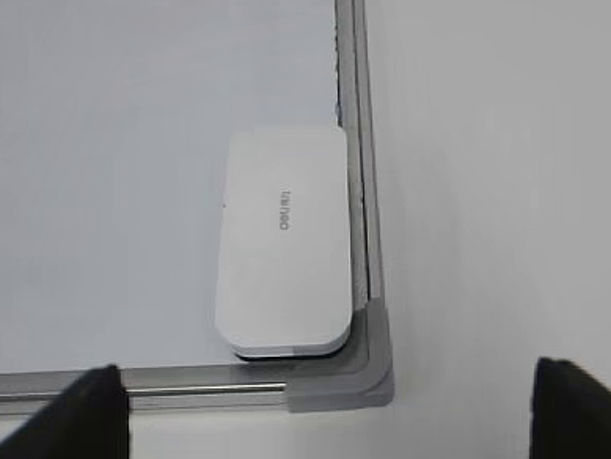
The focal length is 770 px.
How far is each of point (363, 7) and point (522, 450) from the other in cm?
31.5

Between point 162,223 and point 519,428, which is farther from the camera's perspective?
point 162,223

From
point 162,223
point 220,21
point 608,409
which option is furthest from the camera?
point 220,21

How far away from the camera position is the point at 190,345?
361 millimetres

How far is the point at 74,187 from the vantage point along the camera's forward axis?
427 mm

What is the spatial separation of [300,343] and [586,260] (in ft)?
0.516

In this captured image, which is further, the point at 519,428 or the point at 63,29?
the point at 63,29

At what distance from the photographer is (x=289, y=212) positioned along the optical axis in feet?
1.204

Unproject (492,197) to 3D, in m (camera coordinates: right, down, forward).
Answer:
(0.101, -0.017, 0.413)

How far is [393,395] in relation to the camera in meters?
0.347

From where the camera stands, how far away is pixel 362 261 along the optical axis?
38.3 centimetres

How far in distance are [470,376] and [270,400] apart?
9.2cm

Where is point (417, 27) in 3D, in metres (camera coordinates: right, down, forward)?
(0.073, -0.132, 0.507)

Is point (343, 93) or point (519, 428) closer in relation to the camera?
point (519, 428)

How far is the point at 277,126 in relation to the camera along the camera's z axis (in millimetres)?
401

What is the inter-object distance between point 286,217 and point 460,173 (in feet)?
0.379

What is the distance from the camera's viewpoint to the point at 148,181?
42.6cm

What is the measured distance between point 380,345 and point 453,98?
0.603 ft

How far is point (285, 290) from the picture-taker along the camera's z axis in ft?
1.121

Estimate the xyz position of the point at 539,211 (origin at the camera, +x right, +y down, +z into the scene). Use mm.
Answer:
(124, -10, 405)

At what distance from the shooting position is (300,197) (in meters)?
0.373

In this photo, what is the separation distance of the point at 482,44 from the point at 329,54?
99 mm

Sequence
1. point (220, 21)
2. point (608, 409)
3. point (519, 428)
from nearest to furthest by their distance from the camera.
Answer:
1. point (608, 409)
2. point (519, 428)
3. point (220, 21)
